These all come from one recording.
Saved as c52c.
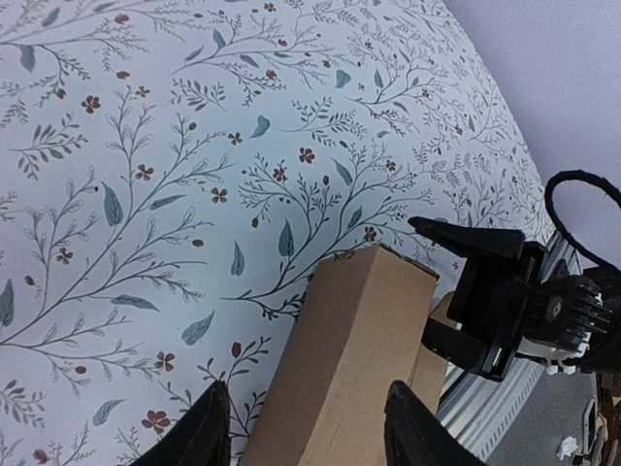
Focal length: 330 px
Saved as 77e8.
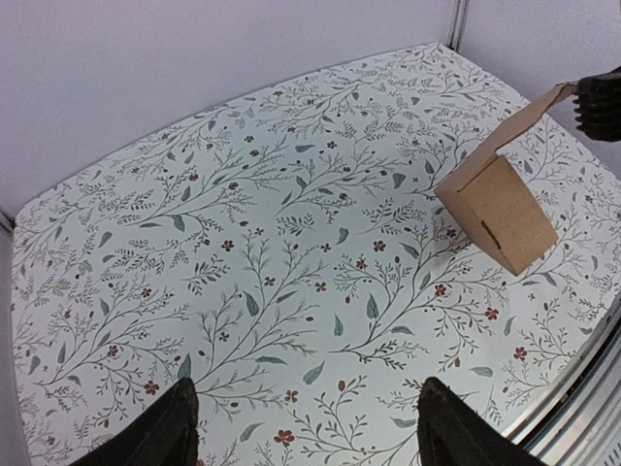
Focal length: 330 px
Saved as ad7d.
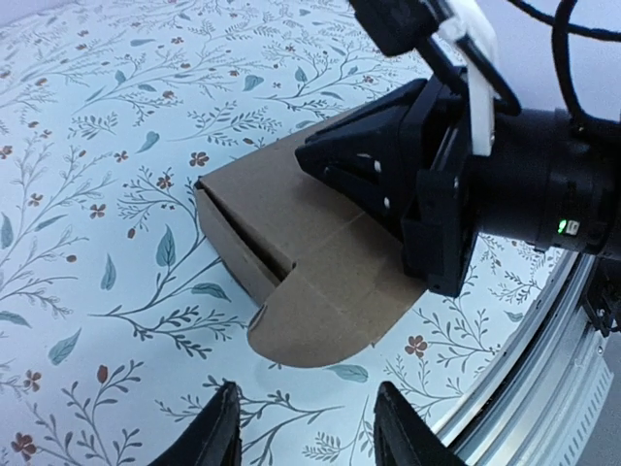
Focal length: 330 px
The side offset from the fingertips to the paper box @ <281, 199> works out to 14mm left.
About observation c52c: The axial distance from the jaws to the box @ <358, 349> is 66mm.
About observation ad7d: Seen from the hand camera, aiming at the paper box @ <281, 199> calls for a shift up.
